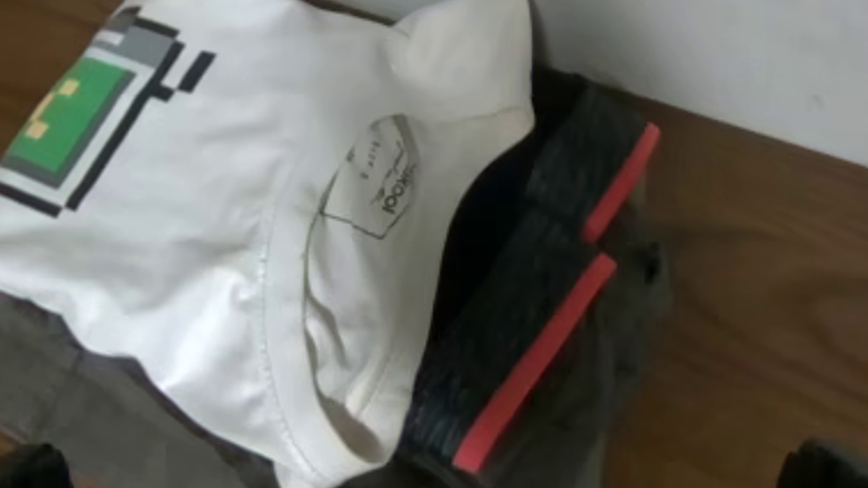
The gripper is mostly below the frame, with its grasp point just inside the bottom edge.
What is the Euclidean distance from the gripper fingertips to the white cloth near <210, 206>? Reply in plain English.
The distance separating the white cloth near <210, 206> from the fingertips is 245 mm.
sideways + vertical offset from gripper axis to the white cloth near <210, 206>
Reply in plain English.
Aligning the claw with the white cloth near <210, 206> in gripper coordinates takes 93 mm left and 65 mm down.
